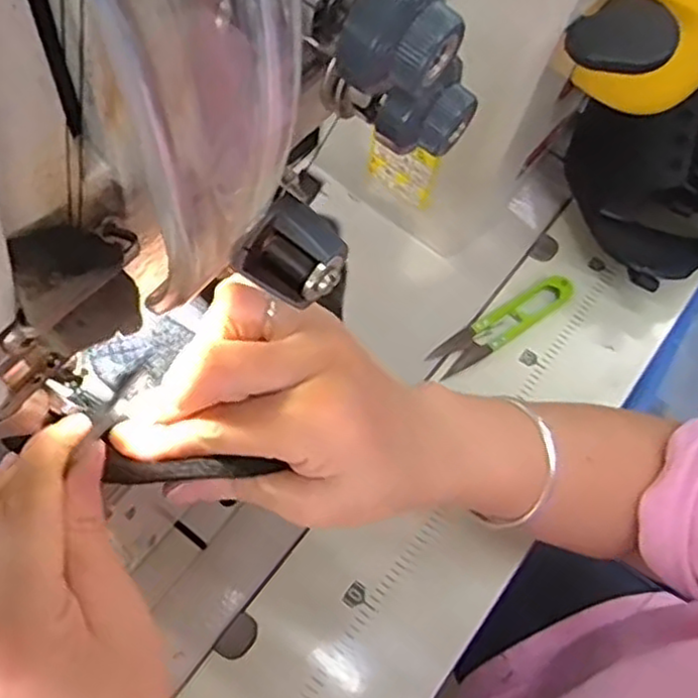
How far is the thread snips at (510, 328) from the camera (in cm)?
51.2
